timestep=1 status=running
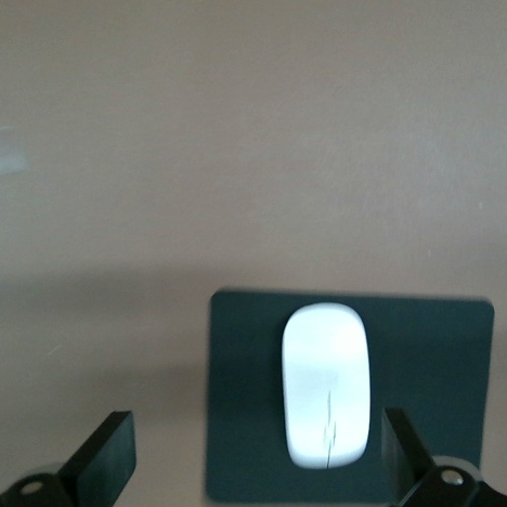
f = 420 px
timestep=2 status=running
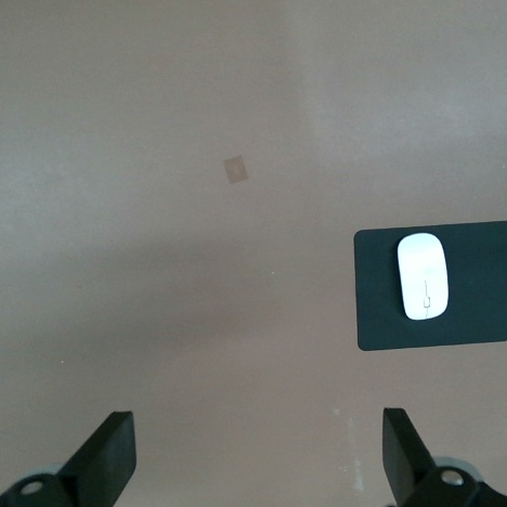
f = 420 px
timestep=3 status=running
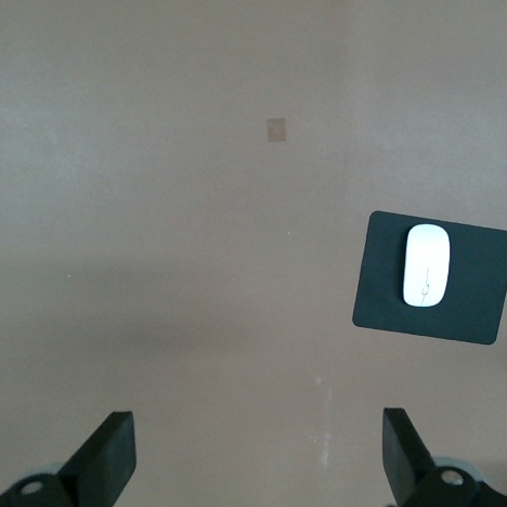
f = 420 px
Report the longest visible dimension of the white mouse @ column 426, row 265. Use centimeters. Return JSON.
{"estimate_cm": 11.2}
